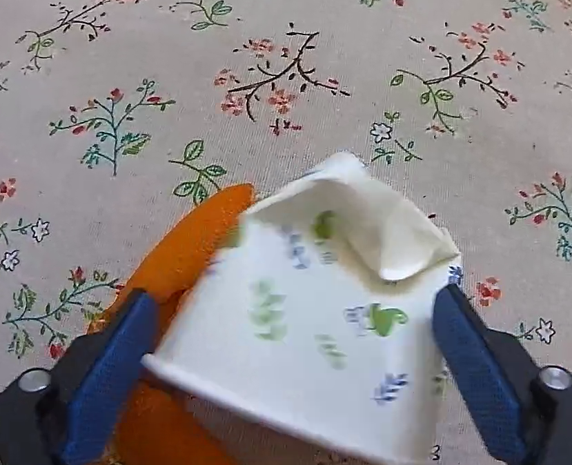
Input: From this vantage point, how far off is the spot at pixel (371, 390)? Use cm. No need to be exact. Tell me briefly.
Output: The spot at pixel (371, 390) sits 10cm from the camera.
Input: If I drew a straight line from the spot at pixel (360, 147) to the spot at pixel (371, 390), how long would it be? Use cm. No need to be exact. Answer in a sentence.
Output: The direct distance between the spot at pixel (360, 147) and the spot at pixel (371, 390) works out to 10cm.
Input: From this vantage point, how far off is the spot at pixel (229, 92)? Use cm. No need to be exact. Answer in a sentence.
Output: The distance from the camera to the spot at pixel (229, 92) is 17cm.
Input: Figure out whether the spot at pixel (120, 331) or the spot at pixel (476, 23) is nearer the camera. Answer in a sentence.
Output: Of the two, the spot at pixel (476, 23) and the spot at pixel (120, 331), the one nearest the camera is the spot at pixel (120, 331).
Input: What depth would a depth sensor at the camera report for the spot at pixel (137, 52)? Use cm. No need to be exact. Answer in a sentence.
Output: The range from the camera to the spot at pixel (137, 52) is 18cm.
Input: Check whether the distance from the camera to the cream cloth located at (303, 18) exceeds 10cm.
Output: Yes
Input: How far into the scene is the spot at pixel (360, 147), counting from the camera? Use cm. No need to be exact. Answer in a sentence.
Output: Along the camera's viewing axis, the spot at pixel (360, 147) is 16cm out.
